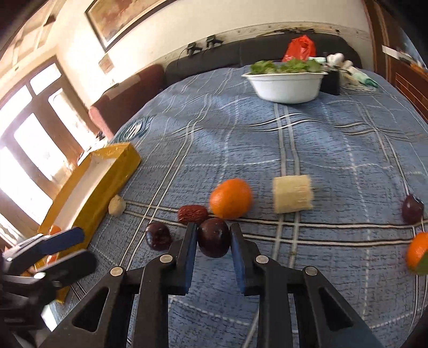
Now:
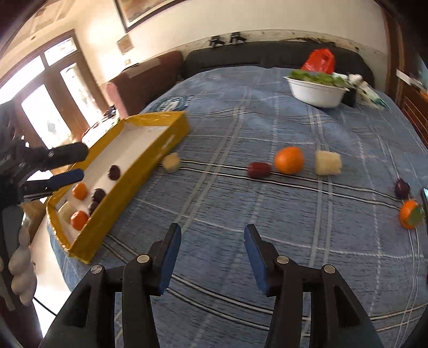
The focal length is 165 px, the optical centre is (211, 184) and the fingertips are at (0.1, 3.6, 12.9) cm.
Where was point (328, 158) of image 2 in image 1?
[291, 187]
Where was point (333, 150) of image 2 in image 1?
[307, 165]
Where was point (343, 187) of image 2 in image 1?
[318, 227]
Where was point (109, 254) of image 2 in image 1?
[74, 296]
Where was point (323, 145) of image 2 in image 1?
[290, 161]
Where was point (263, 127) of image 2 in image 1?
[213, 147]
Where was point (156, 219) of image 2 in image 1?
[102, 269]
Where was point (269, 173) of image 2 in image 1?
[206, 217]
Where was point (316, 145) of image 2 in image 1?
[279, 162]
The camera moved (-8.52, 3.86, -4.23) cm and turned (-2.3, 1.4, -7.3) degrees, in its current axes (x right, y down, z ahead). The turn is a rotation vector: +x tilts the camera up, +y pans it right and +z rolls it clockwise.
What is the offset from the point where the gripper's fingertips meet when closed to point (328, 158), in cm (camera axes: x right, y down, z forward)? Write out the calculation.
In image 1: (291, 187)
Lens distortion: too large to triangulate
Depth ~ 16.1 cm
Right of the camera ~ 14.3 cm
Down from the camera ~ -3.2 cm
Offset = (right, down, depth) - fingertips = (14.3, -3.2, 16.1) - (0.1, 3.6, 12.9) = (14.2, -6.8, 3.2) cm
Between the fingers? no
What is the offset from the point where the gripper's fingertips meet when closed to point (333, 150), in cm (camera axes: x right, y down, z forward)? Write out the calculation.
In image 1: (307, 165)
Lens distortion: too large to triangulate
Depth ~ 19.3 cm
Right of the camera ~ 18.4 cm
Down from the camera ~ -5.2 cm
Offset = (right, down, depth) - fingertips = (18.4, -5.2, 19.3) - (0.1, 3.6, 12.9) = (18.3, -8.8, 6.4) cm
Between the fingers? no
